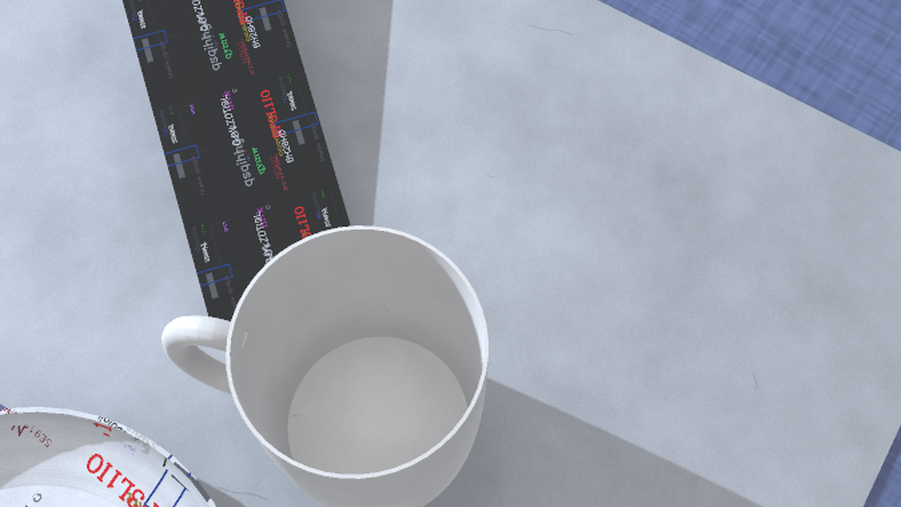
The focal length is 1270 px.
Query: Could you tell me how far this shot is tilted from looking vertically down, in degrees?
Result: 21°.
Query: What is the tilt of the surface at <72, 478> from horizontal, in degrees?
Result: 18°.
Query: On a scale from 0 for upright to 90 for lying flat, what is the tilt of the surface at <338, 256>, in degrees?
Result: 0°.
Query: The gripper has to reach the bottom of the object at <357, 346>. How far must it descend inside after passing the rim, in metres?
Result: 0.10m.
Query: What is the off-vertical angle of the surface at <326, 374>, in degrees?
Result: 90°.
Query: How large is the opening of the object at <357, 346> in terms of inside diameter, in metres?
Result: 0.08m.
